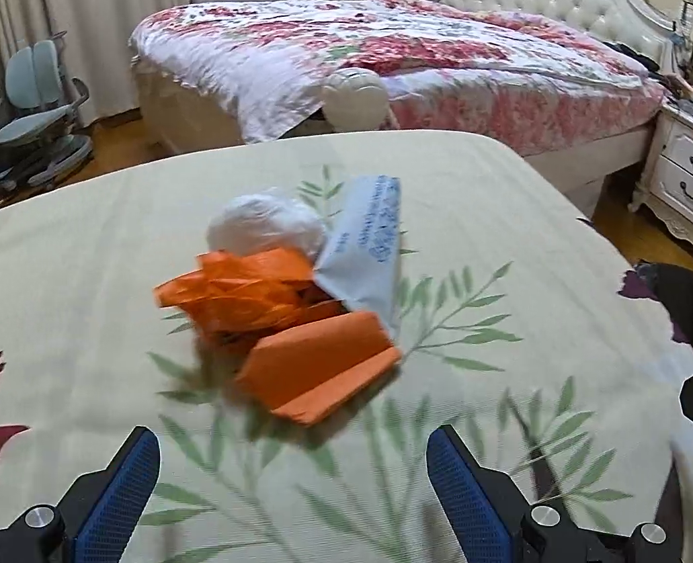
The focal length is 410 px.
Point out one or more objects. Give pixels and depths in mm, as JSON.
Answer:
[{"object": "bed", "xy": [401, 54], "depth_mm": 635}, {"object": "floral tablecloth", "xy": [38, 309], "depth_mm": 184}, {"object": "white squeezed tube", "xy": [368, 242], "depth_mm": 187}, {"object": "white crumpled ball", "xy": [263, 225], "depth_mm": 177}, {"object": "orange crumpled wrapper", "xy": [247, 292], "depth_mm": 141}, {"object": "orange folded paper", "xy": [317, 366], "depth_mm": 146}]

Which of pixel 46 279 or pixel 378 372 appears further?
pixel 46 279

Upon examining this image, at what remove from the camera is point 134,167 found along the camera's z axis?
31.3 centimetres

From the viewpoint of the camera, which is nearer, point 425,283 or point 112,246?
point 425,283

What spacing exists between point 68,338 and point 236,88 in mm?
585

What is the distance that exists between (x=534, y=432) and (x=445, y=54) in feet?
2.547

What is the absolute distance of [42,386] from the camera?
0.147m

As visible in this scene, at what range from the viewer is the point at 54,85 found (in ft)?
5.550

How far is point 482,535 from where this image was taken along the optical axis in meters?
0.074

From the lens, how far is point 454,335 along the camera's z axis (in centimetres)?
17.8

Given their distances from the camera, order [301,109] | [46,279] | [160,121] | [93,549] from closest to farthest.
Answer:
[93,549] < [46,279] < [301,109] < [160,121]

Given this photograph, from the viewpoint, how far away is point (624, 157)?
133.9 centimetres

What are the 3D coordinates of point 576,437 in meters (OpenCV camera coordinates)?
(0.094, 0.059, 0.140)

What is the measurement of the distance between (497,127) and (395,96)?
11.60 inches

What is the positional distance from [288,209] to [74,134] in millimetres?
2759

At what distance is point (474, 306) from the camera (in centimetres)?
19.3

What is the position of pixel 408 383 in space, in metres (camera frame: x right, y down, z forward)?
(0.025, 0.039, 0.158)

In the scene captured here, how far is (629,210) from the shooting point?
161.2 cm
